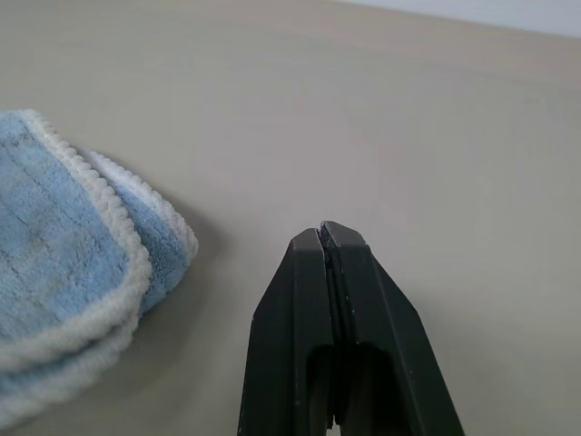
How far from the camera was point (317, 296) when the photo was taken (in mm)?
65

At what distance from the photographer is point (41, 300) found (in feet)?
0.376

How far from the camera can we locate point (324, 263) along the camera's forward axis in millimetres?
73

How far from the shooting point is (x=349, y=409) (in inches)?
2.48

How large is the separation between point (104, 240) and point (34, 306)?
30 mm

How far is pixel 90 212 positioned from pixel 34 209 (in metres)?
0.024

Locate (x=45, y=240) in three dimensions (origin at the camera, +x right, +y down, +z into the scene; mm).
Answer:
(-89, 8, 132)

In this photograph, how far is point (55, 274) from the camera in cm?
12.2

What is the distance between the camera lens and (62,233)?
5.26 inches

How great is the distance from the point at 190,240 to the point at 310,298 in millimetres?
89

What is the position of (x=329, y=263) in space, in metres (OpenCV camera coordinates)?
(0.009, 0.010, 0.075)

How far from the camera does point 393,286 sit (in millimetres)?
69

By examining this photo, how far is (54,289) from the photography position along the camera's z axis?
0.386ft

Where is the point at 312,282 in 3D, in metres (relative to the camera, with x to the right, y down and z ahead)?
(0.005, 0.012, 0.068)

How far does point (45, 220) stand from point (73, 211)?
1.0 cm

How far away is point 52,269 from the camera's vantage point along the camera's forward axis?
0.124 m

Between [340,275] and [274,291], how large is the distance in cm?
1.3
